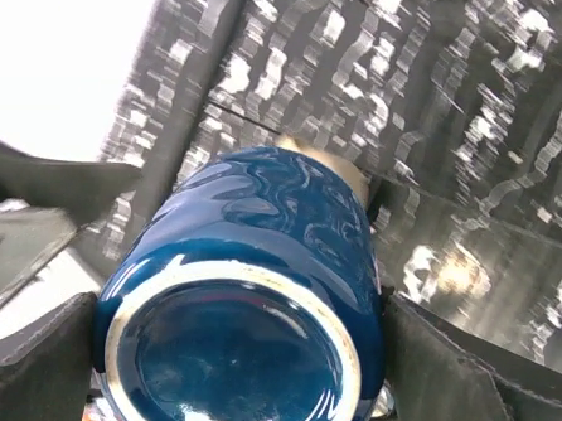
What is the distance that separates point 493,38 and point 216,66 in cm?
32.1

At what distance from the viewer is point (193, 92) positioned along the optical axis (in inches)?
24.77

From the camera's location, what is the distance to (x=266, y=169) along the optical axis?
0.17 metres

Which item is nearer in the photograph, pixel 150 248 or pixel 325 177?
pixel 150 248

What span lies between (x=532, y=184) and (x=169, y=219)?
12.24 inches

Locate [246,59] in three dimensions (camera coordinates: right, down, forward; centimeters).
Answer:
(-4.1, -17.3, 57.8)

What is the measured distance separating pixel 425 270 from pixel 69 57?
1.889 ft

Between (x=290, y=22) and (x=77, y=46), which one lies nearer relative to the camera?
(x=290, y=22)

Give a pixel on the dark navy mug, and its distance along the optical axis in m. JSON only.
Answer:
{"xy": [238, 308], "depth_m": 0.122}

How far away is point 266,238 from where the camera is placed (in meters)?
0.12

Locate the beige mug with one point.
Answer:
(318, 146)

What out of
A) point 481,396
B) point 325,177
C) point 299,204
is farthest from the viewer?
point 325,177

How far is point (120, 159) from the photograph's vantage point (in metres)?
0.71

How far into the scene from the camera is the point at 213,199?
0.470 feet

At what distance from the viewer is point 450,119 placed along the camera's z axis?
41.3 centimetres

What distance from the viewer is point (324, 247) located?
0.13m

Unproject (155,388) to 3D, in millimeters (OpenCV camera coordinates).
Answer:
(-35, 49, 132)

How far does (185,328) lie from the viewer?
0.12m

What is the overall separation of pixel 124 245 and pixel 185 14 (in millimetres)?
323
